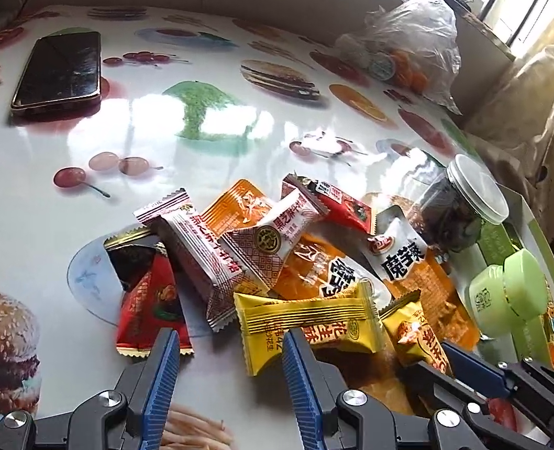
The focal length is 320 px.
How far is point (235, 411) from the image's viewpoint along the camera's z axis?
12.5 cm

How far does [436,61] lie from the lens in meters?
0.432

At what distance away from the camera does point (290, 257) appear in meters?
0.179

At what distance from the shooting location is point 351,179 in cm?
26.1

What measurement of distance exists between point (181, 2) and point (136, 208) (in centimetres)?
45.7

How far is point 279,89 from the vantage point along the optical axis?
1.048 feet

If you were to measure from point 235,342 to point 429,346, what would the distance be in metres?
0.110

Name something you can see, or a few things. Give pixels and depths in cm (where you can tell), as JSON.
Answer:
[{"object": "phone", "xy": [61, 72], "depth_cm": 21.2}, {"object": "yellow packet", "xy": [304, 323]}, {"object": "red packet", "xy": [152, 307], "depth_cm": 12.1}]

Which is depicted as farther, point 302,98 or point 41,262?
point 302,98

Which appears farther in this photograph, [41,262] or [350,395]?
[41,262]

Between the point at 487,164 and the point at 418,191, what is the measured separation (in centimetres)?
50.2

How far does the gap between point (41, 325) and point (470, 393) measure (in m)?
0.213

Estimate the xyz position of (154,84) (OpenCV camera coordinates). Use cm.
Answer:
(-10.3, -12.7, 25.2)

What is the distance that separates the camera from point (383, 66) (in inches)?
18.69

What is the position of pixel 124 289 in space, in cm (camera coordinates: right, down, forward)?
(-6.9, 2.9, 13.3)

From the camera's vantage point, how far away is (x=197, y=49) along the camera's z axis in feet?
1.074

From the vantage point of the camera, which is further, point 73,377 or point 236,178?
point 236,178

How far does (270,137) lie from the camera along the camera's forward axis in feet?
0.840
